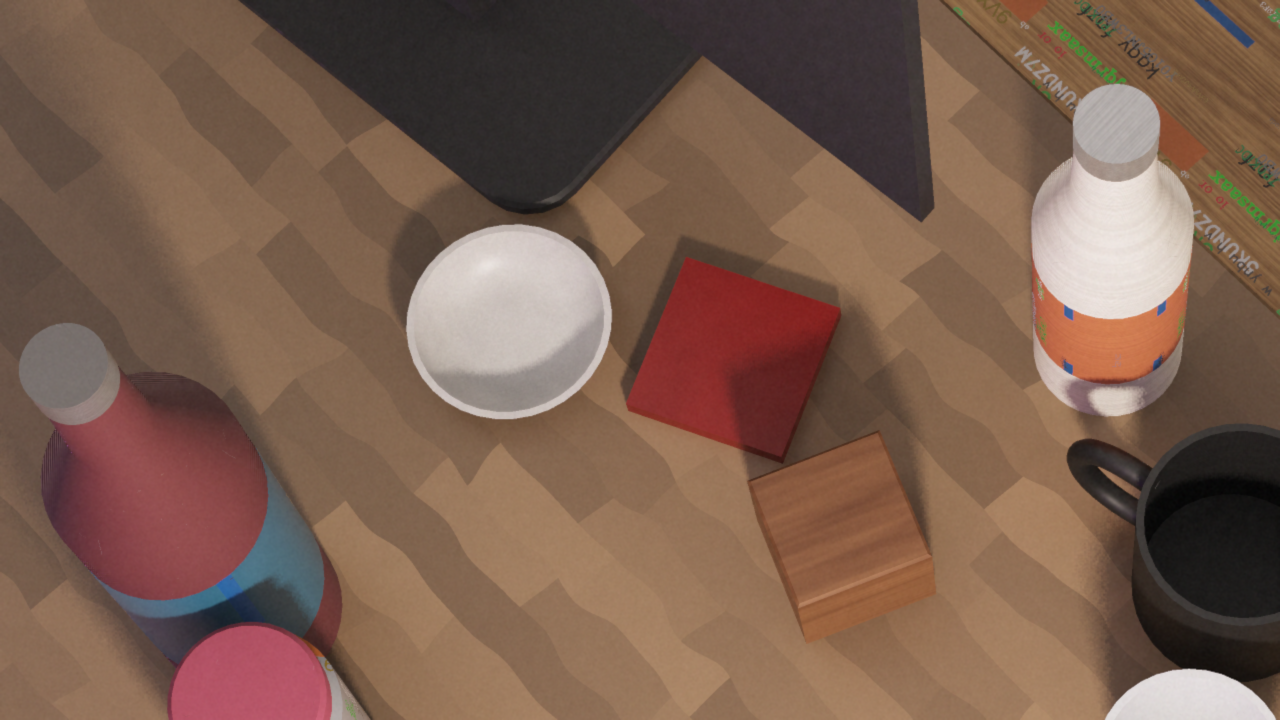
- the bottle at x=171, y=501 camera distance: 1.29 m.
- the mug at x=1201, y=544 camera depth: 1.46 m.
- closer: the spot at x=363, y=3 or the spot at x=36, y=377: The spot at x=36, y=377.
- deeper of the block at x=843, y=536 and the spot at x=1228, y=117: The spot at x=1228, y=117.
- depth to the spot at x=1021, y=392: 1.49 m.
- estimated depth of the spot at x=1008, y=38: 2.47 m.
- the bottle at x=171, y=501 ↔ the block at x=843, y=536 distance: 0.28 m.
